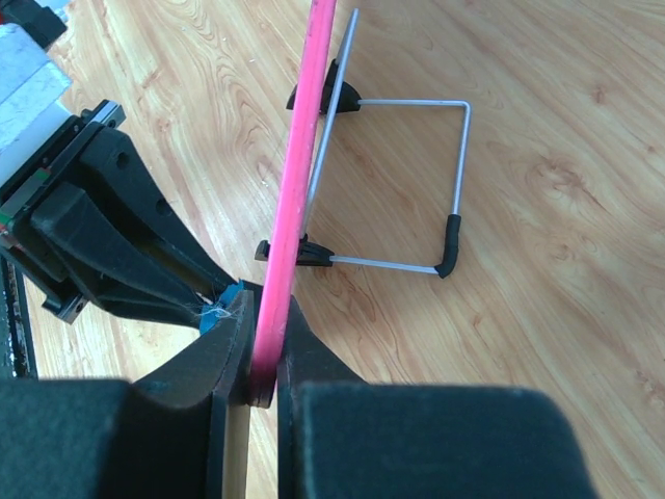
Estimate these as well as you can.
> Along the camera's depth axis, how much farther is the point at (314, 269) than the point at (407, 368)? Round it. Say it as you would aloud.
Two inches
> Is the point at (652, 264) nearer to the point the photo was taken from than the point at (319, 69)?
No
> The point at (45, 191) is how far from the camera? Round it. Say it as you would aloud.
Six inches
